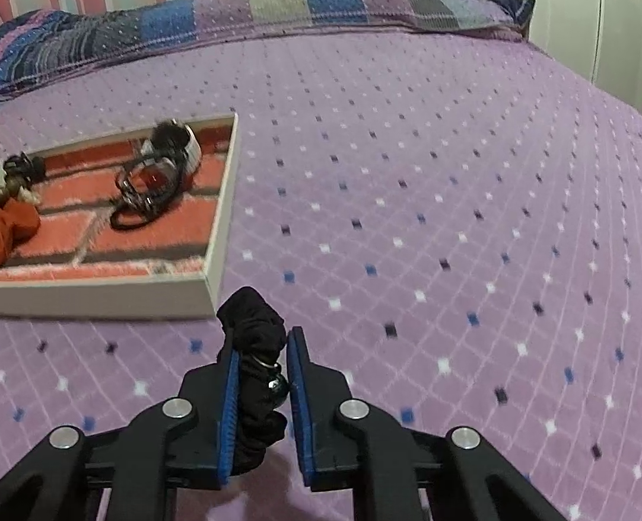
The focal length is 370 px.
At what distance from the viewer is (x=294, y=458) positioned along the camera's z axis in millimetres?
146

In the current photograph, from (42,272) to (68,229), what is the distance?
2.18 inches

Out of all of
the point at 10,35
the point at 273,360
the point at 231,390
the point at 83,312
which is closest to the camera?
the point at 231,390

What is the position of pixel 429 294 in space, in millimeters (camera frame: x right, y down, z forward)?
(68, 21, 221)

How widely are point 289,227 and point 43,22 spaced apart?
1.637m

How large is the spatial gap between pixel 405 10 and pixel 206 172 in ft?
3.178

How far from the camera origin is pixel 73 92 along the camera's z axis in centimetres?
66.4

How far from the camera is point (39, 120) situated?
1.744ft

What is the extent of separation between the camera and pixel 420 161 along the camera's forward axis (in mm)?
345

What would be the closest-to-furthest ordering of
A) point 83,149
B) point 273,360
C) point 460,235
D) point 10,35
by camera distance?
point 273,360 → point 460,235 → point 83,149 → point 10,35

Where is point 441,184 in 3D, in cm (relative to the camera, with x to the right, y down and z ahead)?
(11.0, -6.7, 31.4)

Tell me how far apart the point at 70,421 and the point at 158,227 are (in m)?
0.166

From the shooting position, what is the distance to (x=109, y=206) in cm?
29.1

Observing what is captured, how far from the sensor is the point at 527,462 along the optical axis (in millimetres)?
138

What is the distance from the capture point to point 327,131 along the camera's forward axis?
0.395 meters

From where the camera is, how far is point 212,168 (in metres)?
0.334

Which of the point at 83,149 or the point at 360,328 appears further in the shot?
the point at 83,149

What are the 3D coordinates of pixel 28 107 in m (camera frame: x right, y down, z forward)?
(-0.682, -0.371, 0.610)

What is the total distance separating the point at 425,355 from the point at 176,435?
15.0cm

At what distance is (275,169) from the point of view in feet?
1.091

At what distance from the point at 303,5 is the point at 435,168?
83.6 cm

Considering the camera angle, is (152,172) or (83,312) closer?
(83,312)
